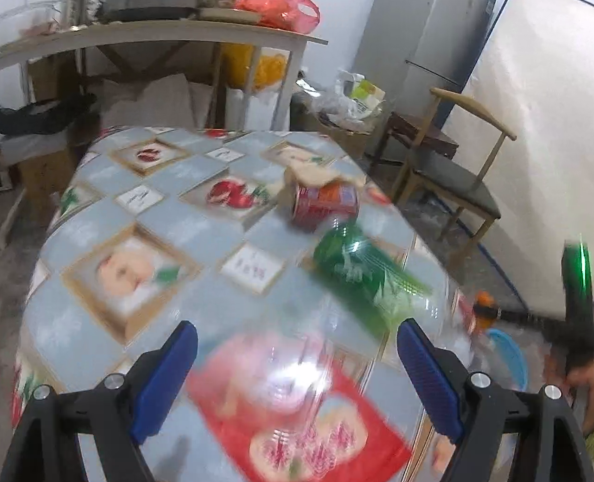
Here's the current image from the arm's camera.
Please report the distance between the lens and the surface at (316,287). Reply in plain English.
Looking through the camera, the surface at (316,287) is about 33.6 cm away.
Give the depth of the surface at (167,30) relative to the camera. Reply in plain English.
The surface at (167,30) has a depth from the camera of 48.0 cm.
how far away is the surface at (371,47) from the camera in this shot
Reply in plain English.
The surface at (371,47) appears at a camera distance of 166.1 cm.
Are the camera and the surface at (384,363) separated by more than 16 cm? Return a boolean.
true
depth of the surface at (145,177)
Reply in plain English.
In camera coordinates, the surface at (145,177) has a depth of 41.5 cm.
Find which of the surface at (311,109) and the surface at (354,378) lies farther from the camera. Reply in plain English.
In terms of distance to the camera, between the surface at (311,109) and the surface at (354,378) the larger belongs to the surface at (311,109).
